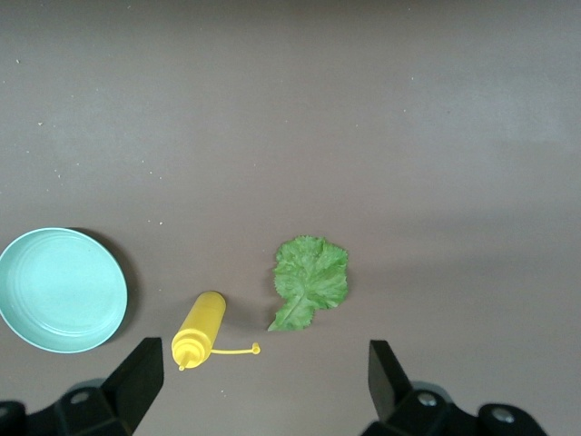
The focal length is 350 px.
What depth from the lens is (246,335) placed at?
0.568m

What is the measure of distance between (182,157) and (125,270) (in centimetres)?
20.0

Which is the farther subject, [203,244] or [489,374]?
[489,374]

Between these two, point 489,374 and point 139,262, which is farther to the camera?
point 489,374

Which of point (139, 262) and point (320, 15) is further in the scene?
point (139, 262)

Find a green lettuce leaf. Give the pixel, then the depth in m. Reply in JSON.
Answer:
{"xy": [310, 281], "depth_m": 0.538}

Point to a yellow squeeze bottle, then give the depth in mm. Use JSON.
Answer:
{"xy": [199, 329], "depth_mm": 427}

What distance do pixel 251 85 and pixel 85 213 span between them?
0.316 m

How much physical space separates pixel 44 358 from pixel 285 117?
21.65 inches

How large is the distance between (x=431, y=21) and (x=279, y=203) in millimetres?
340

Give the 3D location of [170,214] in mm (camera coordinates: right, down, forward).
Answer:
(-187, -7, 534)

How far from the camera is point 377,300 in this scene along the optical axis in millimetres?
559

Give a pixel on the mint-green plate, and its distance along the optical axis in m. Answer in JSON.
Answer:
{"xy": [60, 288], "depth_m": 0.547}

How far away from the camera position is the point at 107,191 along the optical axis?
52.8 centimetres

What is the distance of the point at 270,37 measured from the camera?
19.50 inches

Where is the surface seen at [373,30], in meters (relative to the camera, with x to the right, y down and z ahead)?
(0.115, -0.269, 0.495)

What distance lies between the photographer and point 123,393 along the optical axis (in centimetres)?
11.5

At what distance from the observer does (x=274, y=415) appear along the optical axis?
592 mm

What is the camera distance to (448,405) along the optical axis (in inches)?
4.03

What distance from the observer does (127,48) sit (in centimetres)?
49.6
